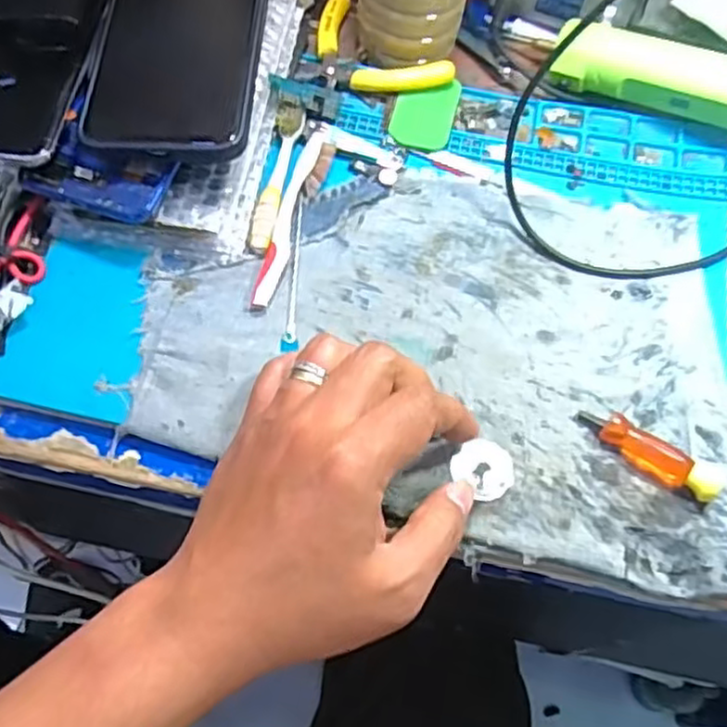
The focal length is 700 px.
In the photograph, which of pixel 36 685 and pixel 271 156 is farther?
pixel 271 156

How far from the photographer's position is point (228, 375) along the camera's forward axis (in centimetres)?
33.3

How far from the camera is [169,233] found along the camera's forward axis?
1.180 feet

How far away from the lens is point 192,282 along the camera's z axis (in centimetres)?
35.5

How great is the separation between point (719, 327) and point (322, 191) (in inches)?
8.56

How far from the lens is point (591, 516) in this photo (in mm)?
310

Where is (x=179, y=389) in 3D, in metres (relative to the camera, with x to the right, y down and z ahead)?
(-0.086, 0.012, 0.328)

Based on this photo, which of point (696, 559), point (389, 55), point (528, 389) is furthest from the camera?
point (389, 55)

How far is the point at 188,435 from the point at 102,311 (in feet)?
0.26

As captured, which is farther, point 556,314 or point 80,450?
point 556,314

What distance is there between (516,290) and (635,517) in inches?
4.94

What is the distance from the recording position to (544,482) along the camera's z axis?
0.32 m

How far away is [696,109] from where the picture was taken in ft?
1.27

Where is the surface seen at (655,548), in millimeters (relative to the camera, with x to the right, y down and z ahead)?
(127, 81, 306)

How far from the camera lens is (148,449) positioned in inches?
12.84

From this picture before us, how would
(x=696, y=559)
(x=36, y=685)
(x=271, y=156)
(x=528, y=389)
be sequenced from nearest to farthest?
(x=36, y=685)
(x=696, y=559)
(x=528, y=389)
(x=271, y=156)

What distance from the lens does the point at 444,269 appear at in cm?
36.8

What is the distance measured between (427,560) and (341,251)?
0.563 feet

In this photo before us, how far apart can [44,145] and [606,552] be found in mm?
321

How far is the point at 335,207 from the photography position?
0.38m

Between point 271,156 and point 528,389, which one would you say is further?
point 271,156

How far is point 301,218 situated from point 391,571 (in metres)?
0.20

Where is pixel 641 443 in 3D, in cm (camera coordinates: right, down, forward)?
(12.7, 3.7, 32.2)
